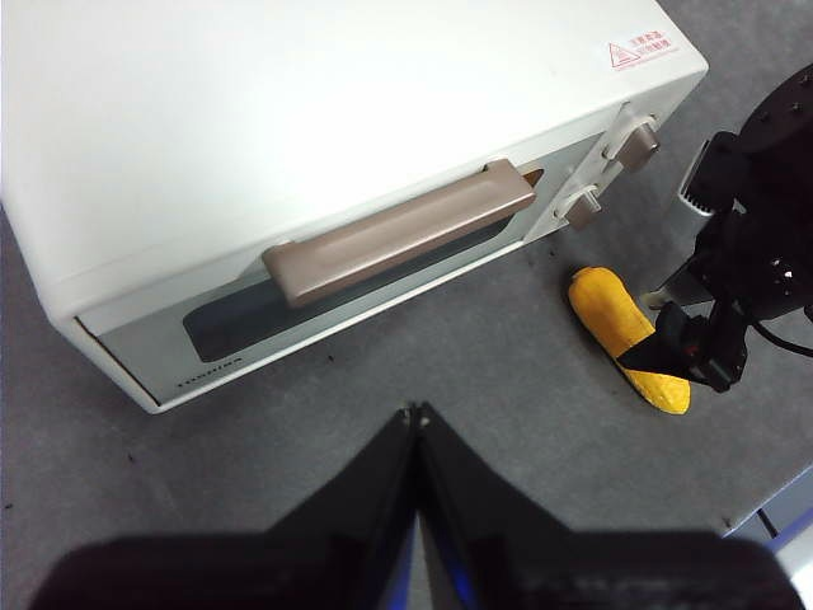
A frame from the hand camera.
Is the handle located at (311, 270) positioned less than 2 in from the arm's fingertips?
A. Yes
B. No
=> B
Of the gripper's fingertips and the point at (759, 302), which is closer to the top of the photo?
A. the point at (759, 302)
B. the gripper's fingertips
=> A
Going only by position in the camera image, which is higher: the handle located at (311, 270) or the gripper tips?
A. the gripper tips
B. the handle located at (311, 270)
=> B
